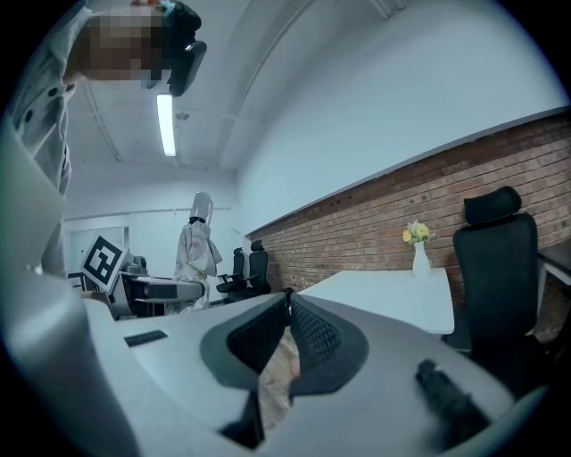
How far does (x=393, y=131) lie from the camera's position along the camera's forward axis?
0.605 metres

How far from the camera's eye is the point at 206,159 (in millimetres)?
2687

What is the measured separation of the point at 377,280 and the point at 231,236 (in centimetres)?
295.7

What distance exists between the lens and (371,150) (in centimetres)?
74.7

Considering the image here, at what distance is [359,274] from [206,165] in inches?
145.12

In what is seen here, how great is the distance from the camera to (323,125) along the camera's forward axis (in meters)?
1.027

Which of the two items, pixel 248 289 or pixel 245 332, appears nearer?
pixel 245 332

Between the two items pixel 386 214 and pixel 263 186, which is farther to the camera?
pixel 263 186

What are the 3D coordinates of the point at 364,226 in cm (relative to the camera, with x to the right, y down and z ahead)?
(61.9, -2.3, 98.8)

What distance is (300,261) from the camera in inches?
66.27

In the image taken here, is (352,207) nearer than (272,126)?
Yes

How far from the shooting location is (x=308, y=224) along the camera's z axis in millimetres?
1520

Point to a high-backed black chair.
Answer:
(495, 269)

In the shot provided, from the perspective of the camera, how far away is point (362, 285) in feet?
2.465

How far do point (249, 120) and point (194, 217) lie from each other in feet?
7.933

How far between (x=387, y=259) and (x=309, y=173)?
101.0cm

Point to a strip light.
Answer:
[165,122]

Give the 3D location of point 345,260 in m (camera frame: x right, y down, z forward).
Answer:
(0.533, 0.281, 1.147)

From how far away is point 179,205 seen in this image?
249.8 cm
